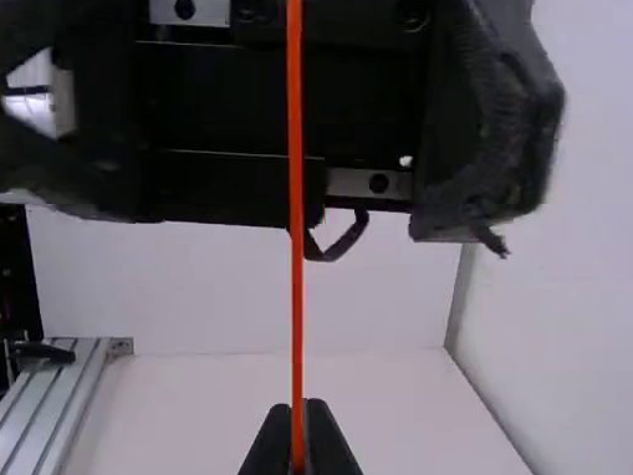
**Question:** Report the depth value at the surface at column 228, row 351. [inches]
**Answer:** ~36.2 inches

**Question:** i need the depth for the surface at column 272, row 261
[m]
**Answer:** ~0.872 meters

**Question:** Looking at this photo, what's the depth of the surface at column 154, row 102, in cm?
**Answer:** ~13.0 centimeters

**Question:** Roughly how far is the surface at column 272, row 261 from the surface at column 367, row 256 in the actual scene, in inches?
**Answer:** ~6.8 inches

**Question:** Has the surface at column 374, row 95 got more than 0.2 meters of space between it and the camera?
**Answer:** Nope

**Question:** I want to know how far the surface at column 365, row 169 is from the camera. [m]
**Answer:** ~0.141 meters

